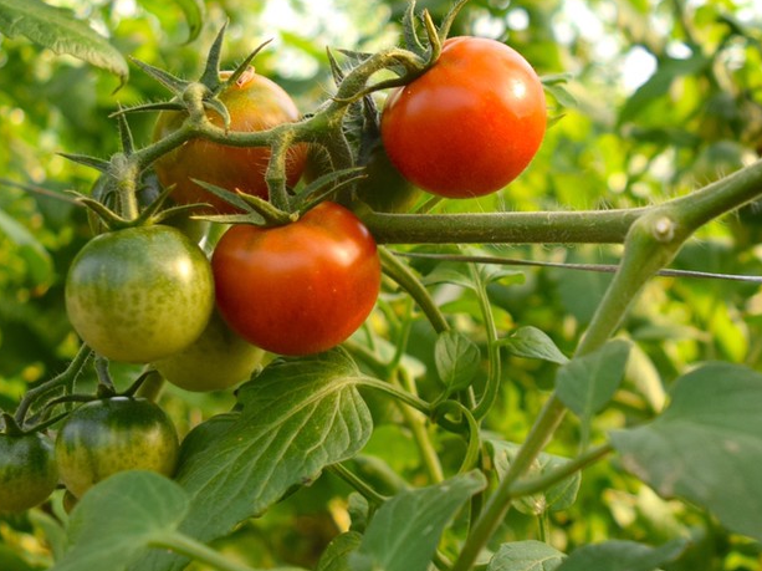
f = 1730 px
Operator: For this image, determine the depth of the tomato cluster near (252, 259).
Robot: 0.355 meters
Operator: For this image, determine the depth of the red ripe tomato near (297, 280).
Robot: 0.353 meters
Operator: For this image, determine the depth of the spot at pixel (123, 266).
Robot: 0.341 meters
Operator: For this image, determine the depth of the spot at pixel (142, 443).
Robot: 0.361 meters
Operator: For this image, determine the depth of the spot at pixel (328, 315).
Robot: 0.359 meters
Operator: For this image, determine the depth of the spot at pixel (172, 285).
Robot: 0.344 meters
